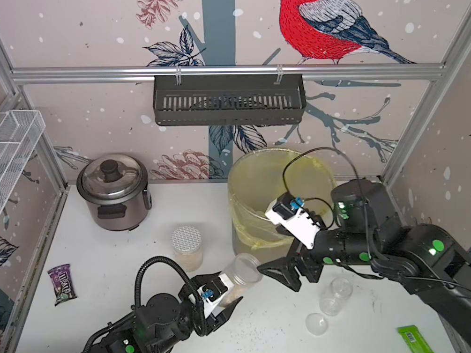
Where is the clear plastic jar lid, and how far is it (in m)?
(315, 323), 0.903 m
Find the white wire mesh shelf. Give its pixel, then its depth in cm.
(19, 129), 94.8 cm
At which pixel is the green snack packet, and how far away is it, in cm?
(421, 349), 84.5 cm
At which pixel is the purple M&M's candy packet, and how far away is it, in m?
(63, 290), 0.947 m
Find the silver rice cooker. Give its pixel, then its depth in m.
(113, 187), 0.987 m
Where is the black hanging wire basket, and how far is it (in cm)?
(207, 99), 108.0 cm
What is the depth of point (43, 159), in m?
1.17
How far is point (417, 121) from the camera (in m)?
1.06
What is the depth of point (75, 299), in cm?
94.2
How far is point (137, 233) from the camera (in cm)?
110.0
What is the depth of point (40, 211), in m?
1.19
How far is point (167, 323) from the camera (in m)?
0.54
